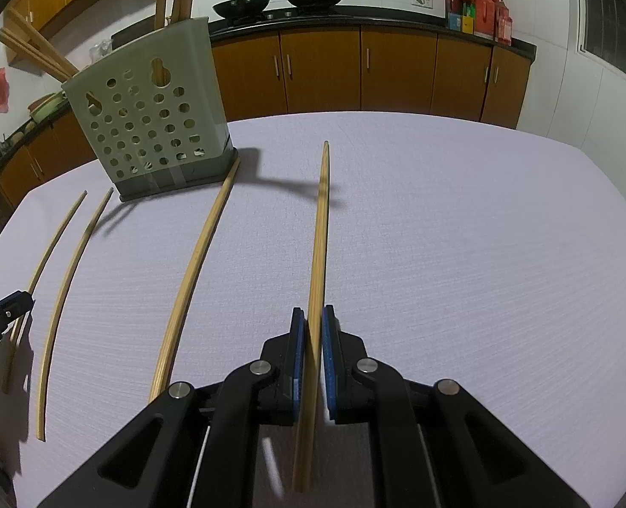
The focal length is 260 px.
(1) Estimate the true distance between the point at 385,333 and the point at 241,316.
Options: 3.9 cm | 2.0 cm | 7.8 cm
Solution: 7.8 cm
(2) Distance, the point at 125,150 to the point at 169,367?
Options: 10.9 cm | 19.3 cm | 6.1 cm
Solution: 19.3 cm
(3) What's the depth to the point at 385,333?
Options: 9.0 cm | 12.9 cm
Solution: 12.9 cm
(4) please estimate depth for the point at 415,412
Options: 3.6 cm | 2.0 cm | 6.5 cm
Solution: 6.5 cm
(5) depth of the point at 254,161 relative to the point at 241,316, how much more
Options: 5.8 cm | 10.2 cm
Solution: 10.2 cm
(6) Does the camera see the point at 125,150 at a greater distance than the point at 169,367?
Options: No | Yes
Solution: Yes
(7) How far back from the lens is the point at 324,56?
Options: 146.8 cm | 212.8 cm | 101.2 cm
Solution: 101.2 cm
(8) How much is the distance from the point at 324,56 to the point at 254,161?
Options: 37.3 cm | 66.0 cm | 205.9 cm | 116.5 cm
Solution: 116.5 cm
